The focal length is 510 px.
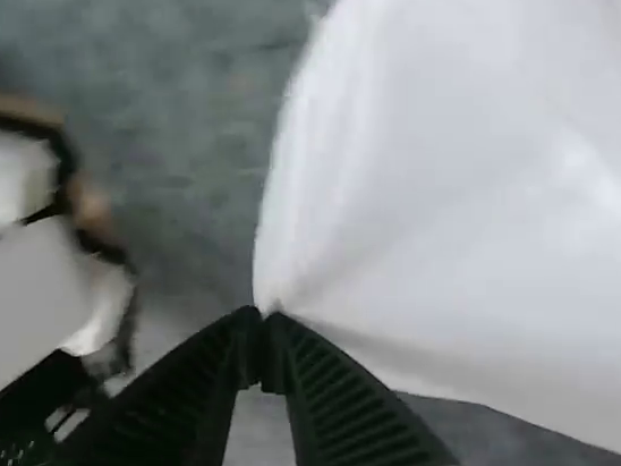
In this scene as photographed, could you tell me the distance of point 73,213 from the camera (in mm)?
202

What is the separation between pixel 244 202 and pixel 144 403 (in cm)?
7.7

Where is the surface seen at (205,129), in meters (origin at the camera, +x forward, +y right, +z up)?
(0.150, -0.031, 0.030)

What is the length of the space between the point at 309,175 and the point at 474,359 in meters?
0.070

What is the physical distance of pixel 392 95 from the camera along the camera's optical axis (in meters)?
0.118

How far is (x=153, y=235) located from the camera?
184 mm

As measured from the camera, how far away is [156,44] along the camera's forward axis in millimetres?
143

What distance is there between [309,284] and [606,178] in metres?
0.073

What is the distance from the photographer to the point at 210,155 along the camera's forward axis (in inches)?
6.08

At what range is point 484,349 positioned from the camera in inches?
5.67

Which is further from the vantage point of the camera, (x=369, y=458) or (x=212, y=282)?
(x=212, y=282)

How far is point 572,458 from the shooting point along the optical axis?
5.98 inches

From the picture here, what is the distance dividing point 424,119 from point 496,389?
8.1 cm

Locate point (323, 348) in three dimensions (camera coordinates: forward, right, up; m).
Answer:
(0.118, 0.003, -0.027)

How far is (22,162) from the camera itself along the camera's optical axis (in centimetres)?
18.7

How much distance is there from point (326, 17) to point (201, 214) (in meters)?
0.077

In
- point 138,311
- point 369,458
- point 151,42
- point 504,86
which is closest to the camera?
point 369,458

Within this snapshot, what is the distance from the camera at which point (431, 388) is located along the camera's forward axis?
0.496ft

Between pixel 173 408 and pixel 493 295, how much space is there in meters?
0.083

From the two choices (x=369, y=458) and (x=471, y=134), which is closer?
(x=369, y=458)

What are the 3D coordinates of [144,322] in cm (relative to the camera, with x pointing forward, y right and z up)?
(21.6, -7.1, -3.8)

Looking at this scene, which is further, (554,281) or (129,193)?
(129,193)

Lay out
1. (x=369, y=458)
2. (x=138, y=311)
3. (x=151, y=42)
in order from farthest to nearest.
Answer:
(x=138, y=311) > (x=151, y=42) > (x=369, y=458)
